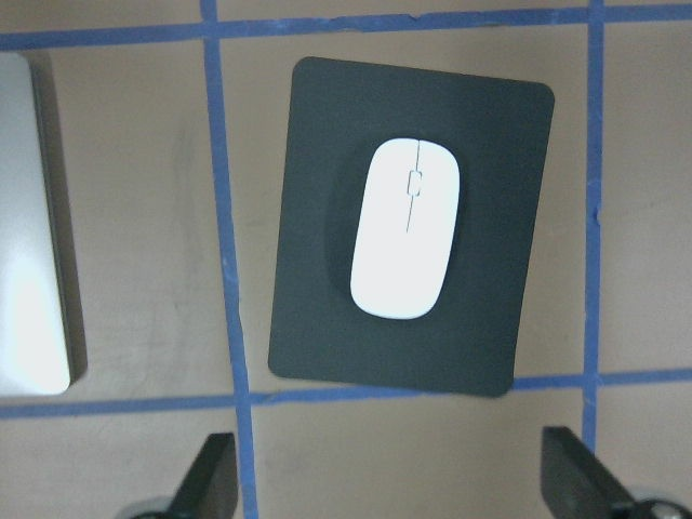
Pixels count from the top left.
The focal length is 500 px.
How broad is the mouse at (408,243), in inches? 2.3 inches.
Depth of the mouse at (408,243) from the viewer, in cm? 30.8 centimeters.
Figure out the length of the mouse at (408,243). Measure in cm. 11.1 centimeters.
